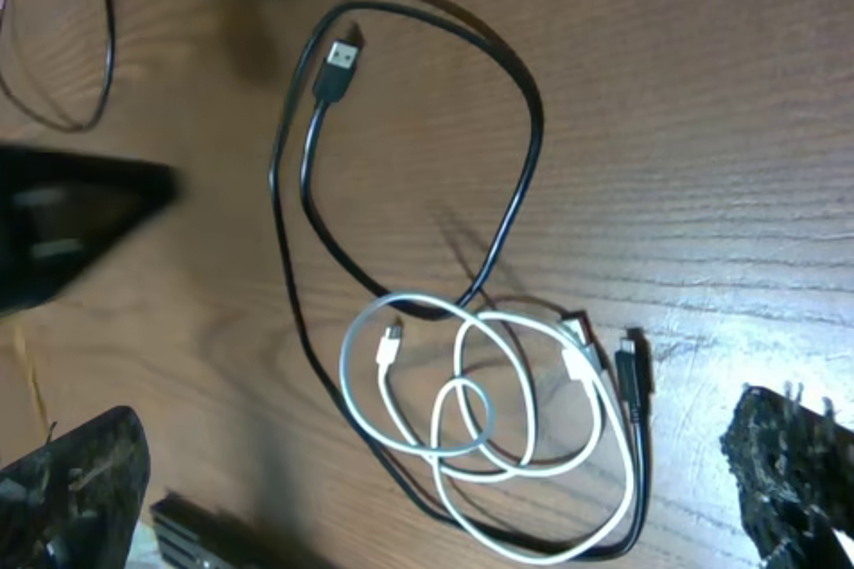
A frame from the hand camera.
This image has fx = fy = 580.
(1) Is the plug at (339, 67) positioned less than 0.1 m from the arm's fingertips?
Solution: No
